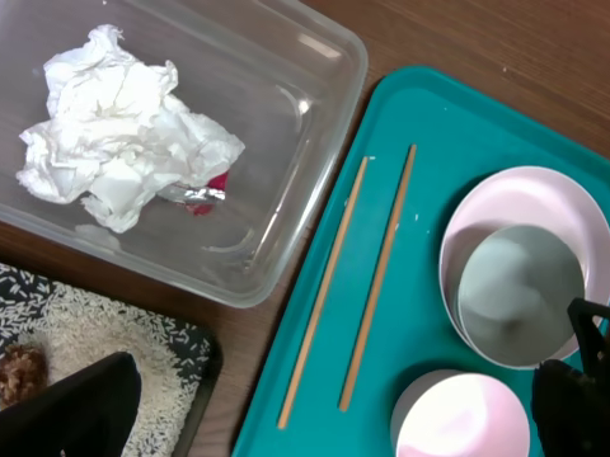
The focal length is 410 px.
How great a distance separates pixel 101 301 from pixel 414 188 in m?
0.273

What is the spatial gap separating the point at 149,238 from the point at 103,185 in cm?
6.7

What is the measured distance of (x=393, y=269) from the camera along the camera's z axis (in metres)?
0.361

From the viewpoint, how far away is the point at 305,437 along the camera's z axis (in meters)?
0.348

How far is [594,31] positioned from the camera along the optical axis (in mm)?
398

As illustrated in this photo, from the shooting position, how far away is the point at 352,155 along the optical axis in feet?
1.135

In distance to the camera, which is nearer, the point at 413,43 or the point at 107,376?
the point at 107,376

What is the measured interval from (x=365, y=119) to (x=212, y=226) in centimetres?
15.5

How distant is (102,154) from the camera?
27.4cm

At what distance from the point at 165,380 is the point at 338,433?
0.150 meters

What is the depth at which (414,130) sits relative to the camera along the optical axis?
36.8 cm

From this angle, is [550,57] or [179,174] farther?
[550,57]

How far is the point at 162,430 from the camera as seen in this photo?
1.063 ft

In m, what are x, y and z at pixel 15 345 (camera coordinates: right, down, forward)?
(-0.211, 0.086, 0.317)

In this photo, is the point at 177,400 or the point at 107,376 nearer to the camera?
the point at 107,376

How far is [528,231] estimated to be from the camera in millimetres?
366

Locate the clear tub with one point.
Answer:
(300, 166)

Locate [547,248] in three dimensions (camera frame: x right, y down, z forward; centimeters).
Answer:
(22.5, 1.8, 36.5)
